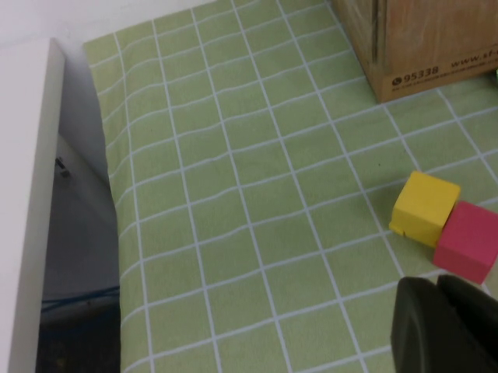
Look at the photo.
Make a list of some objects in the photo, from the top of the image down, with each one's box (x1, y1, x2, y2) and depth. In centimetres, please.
- brown cardboard box: [331, 0, 498, 102], 37.4 cm
- yellow block: [389, 171, 461, 248], 33.2 cm
- red block: [433, 201, 498, 284], 30.9 cm

